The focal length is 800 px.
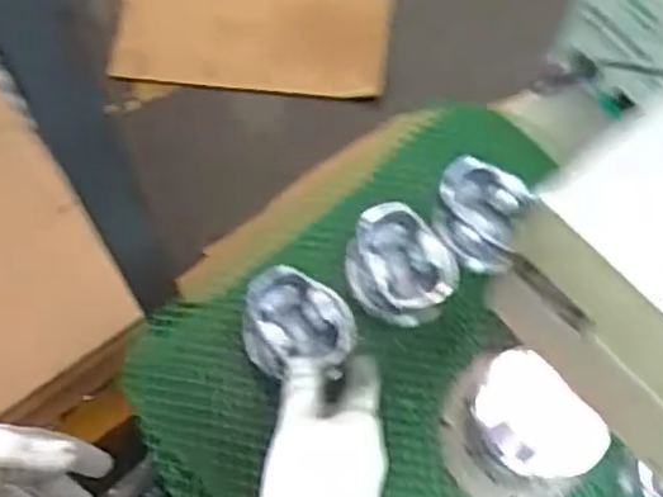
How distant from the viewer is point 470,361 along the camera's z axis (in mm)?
631

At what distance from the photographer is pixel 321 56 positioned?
1.808 meters

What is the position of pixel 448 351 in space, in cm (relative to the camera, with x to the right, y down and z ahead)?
(9.1, 8.1, 63.2)

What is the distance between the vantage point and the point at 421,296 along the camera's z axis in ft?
1.974

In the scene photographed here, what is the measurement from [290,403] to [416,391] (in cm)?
13.7

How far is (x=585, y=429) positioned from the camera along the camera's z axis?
1.716ft

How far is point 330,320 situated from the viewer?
59.6 centimetres

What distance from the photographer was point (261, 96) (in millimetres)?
1640

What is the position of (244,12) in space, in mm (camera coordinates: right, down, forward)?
(-199, -538, 1816)

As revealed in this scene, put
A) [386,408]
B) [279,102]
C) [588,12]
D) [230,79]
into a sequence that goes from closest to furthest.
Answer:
[386,408] → [588,12] → [279,102] → [230,79]

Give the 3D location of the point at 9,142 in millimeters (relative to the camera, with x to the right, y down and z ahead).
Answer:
(-456, -150, 1113)

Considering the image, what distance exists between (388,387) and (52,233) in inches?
25.49

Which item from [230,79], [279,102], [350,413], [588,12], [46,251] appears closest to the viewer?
[350,413]

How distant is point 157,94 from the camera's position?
1.639 metres

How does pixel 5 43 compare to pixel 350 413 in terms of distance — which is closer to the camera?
pixel 5 43

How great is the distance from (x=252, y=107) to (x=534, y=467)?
1.234 meters

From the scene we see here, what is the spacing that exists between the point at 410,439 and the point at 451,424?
35 mm

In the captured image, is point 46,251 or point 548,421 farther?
point 46,251

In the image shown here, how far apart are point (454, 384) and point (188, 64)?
137.1 cm

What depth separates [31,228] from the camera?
3.560 ft

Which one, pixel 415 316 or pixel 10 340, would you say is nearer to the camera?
pixel 415 316

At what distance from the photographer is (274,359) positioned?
1.962 ft

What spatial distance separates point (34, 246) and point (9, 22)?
75.3 cm
